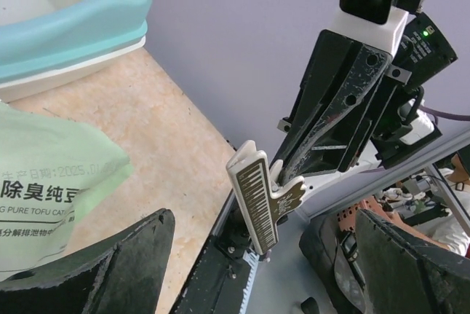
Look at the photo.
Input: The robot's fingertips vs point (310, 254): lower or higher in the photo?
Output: higher
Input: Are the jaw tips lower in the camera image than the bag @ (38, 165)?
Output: yes
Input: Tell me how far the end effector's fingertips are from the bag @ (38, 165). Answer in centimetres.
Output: 17.2cm
